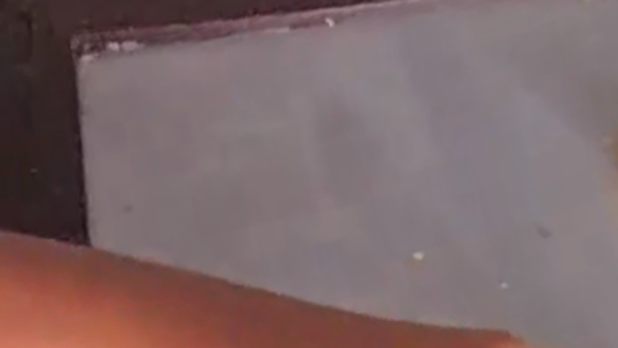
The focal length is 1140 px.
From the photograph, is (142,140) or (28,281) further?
(142,140)

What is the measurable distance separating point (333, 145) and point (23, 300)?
6.65 inches

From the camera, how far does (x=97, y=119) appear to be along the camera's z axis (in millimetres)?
453

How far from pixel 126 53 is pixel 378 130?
0.115m

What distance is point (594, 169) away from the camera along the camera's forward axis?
1.502ft

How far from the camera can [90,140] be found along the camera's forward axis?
0.447 metres

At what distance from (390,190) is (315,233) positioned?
0.121 feet

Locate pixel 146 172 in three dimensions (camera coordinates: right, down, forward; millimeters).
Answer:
(-63, -1, 441)

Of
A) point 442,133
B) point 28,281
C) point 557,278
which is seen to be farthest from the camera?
point 442,133

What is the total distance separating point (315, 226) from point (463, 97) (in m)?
0.092

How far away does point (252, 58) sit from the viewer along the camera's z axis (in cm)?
49.0

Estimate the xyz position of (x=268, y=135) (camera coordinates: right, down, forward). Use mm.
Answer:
(-16, -15, 454)

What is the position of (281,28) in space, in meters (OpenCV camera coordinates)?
(-0.012, -0.065, 0.504)

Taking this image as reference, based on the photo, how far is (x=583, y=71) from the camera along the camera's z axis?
1.612 feet

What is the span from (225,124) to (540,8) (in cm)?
15.7

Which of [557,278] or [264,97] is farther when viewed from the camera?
[264,97]

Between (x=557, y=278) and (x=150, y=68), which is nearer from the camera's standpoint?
(x=557, y=278)

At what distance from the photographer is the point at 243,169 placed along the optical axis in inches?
17.51

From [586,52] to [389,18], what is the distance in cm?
8.8

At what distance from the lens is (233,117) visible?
461 millimetres

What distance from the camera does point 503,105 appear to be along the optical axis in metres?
0.475

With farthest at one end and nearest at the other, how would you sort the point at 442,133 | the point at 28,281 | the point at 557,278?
the point at 442,133
the point at 557,278
the point at 28,281

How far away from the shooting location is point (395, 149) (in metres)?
0.460
